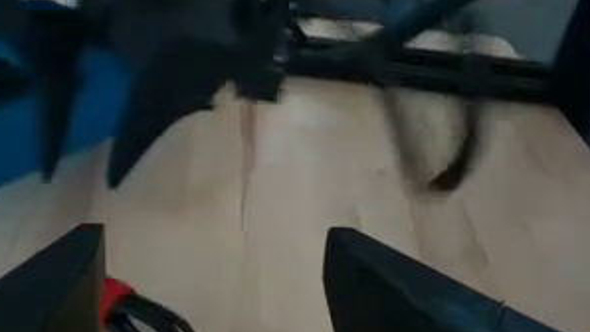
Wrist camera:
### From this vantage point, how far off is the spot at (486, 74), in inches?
Estimated at 30.8 inches.

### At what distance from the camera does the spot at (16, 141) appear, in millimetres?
471 millimetres.

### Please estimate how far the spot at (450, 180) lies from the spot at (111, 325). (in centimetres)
~32.6 centimetres

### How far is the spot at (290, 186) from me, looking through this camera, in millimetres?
It's about 557 millimetres away.

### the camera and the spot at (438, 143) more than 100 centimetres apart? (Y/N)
N.

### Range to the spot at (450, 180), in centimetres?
It's roughly 58.0 centimetres from the lens.

